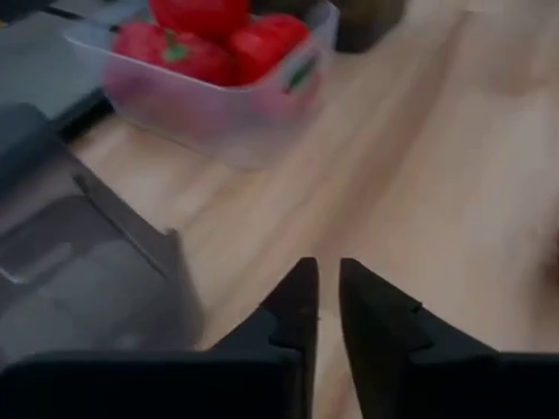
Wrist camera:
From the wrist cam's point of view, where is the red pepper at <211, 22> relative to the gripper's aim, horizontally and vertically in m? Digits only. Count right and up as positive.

-0.080, 0.096

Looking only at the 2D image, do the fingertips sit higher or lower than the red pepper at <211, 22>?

lower

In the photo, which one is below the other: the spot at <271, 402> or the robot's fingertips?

the spot at <271, 402>

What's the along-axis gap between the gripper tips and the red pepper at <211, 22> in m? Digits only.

0.232

